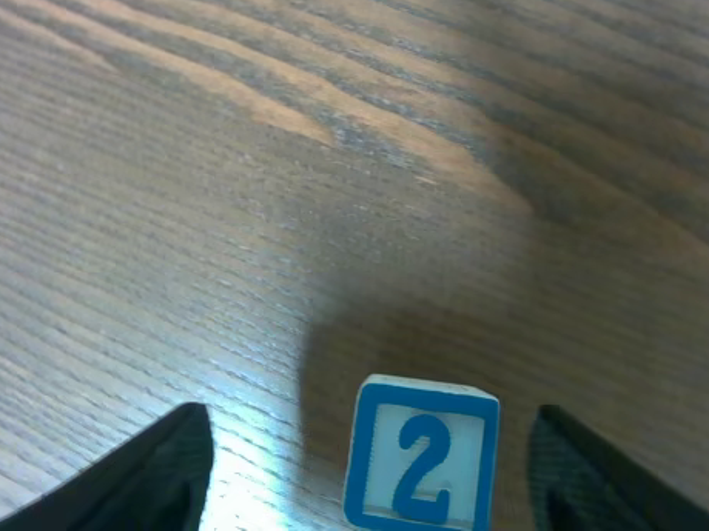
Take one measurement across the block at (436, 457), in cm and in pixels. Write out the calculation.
Actual size ≈ 2.9 cm
Edges: (352, 449), (496, 464)
Size in pixels = √((496 - 352)² + (464 - 449)²) = 145 px
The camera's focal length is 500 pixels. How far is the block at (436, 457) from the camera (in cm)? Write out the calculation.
Distance from the camera = focal length × actual size / size in pixels = 500 × 2.9 / 145 = 10.0 cm
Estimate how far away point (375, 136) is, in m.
0.149
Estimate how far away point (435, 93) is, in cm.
15.0
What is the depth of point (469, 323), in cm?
13.8
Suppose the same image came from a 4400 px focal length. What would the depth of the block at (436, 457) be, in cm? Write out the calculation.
Distance from the camera = focal length × actual size / size in pixels = 4400 × 2.9 / 145 = 88.0 cm
